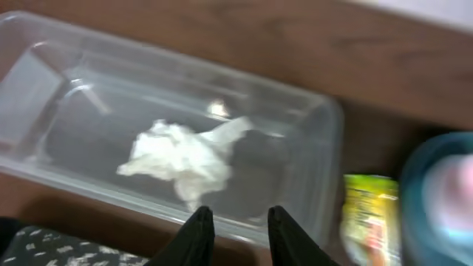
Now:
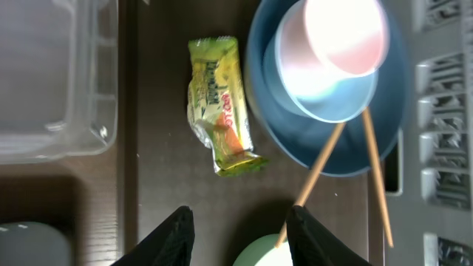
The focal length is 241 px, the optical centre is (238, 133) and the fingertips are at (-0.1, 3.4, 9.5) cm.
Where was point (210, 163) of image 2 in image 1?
out of view
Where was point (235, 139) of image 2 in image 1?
[381, 263]
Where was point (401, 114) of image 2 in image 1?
out of view
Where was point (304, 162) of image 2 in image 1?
out of view
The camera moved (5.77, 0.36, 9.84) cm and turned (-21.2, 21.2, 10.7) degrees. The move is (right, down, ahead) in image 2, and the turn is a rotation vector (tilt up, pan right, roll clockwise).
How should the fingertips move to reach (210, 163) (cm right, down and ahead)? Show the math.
Same point in image 1: out of view, so can't triangulate
Depth ≈ 22.7 cm
Right of the camera = (x − centre x) × depth / focal length = (210 − 238) × 22.7 / 241 = -2.6 cm
Down from the camera = (y − centre y) × depth / focal length = (163 − 133) × 22.7 / 241 = 2.8 cm
From the fingertips = (right, down, depth) − fingertips = (-2.6, 2.8, 22.7) − (-0.1, 3.4, 9.5) = (-2.5, -0.6, 13.2) cm
Between the fingers? no
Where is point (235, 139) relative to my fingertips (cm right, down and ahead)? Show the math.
Same point in image 1: (381, 263)
Lens distortion: small
With the camera's turn undone = (381, 263) rotated by (21.2, -21.2, -10.7) degrees = (280, 139)
Disparity in x = 280 − 235 = 45 px
Pixels from centre = 280 − 238 = 42 px
Depth = (focal length × move right − pixels from centre × move ahead) / disparity = (241 × 5.77 − 42 × 9.84) / 45 = (1390.57 − 413.28) / 45 = 977.29 / 45 = 21.7 cm
Right of the camera = (x − centre x) × depth / focal length = (235 − 238) × 21.7 / 241 = -0.3 cm
Down from the camera = (y − centre y) × depth / focal length = (139 − 133) × 21.7 / 241 = 0.5 cm
From the fingertips = (right, down, depth) − fingertips = (-0.3, 0.5, 21.7) − (-0.1, 3.4, 9.5) = (-0.2, -2.9, 12.2) cm
Between the fingers? no
